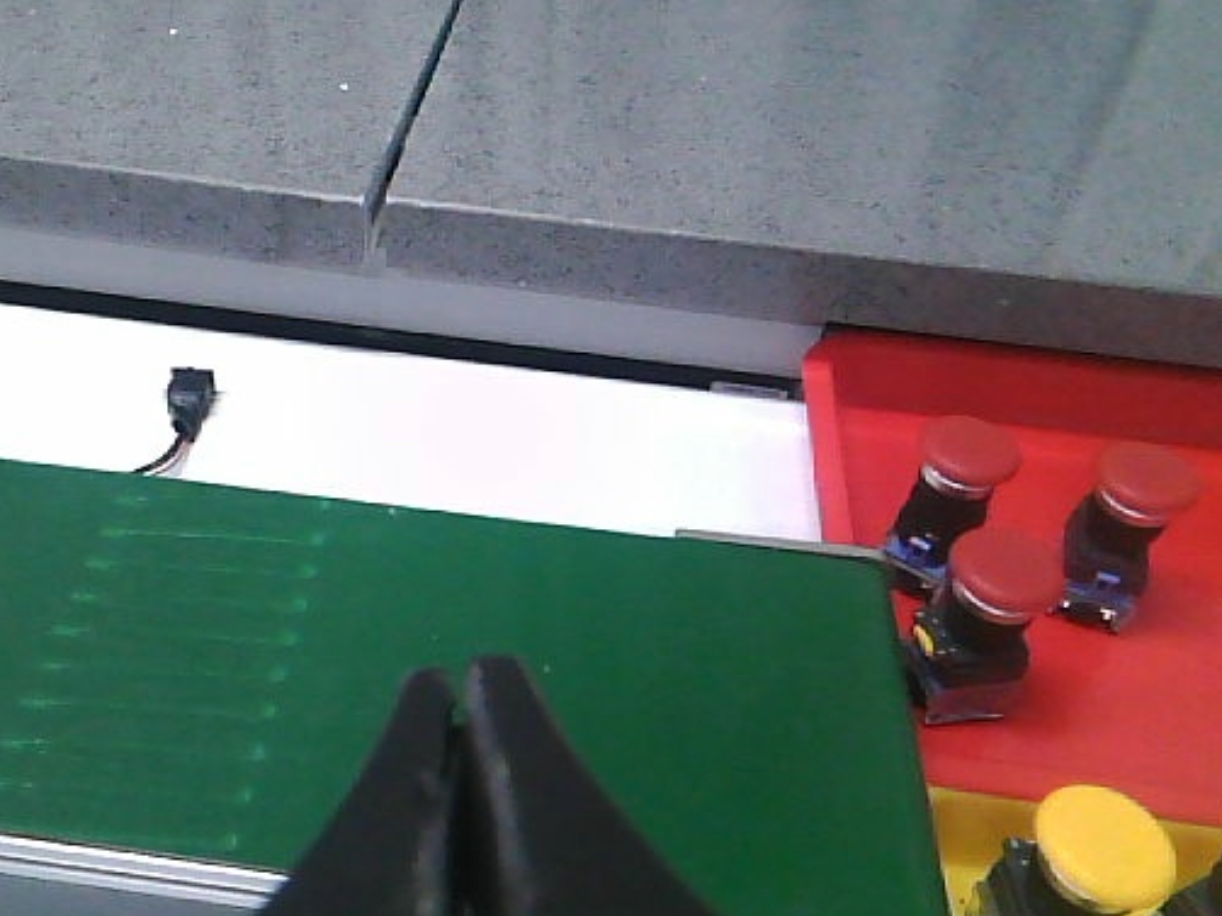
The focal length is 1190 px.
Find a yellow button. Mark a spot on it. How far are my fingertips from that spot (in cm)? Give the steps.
Where the fingertips would meet: at (474, 759), depth ≈ 11.7 cm
Yellow button: at (1109, 851), depth ≈ 33.8 cm
Ahead = object depth - fingertip depth = 33.8 - 11.7 = 22.1 cm
Right of the fingertips ≈ 18.0 cm
Down from the fingertips ≈ 8.5 cm
Straight-line distance = √(ahead² + right² + down²) = √(22.1² + 18.0² + 8.5²) = 29.7 cm
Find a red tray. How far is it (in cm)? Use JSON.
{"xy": [1130, 710], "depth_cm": 46.2}
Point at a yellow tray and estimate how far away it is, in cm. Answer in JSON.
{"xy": [975, 824], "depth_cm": 40.6}
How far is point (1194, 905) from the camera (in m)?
0.369
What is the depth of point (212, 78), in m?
0.635
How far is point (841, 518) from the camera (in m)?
0.500
